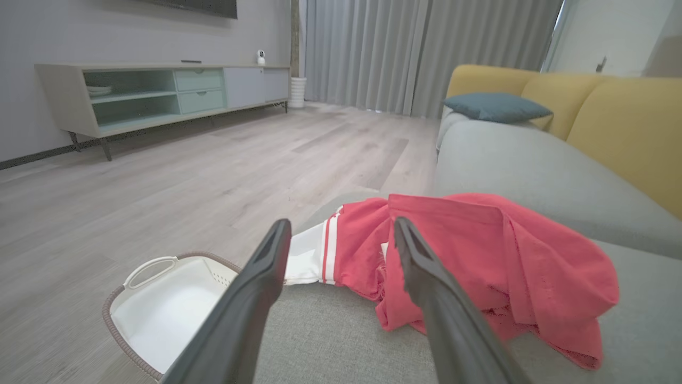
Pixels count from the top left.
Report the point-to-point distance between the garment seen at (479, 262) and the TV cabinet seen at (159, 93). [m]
2.07

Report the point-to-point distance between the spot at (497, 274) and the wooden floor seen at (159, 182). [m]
1.51

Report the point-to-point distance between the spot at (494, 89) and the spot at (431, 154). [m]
1.12

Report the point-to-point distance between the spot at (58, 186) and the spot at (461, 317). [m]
1.77

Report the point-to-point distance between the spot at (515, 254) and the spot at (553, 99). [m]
1.98

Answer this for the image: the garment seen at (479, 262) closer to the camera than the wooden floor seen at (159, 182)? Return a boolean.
True

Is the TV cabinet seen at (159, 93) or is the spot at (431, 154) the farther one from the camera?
spot at (431, 154)

